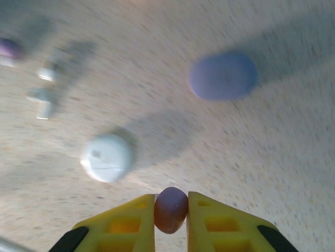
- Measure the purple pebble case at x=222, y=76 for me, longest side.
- 5.9 cm
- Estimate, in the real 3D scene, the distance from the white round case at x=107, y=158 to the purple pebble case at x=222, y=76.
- 13.0 cm
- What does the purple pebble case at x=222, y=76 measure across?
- 3.9 cm
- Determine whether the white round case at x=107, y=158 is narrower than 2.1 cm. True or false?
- False
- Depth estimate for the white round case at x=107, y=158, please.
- 19.8 cm
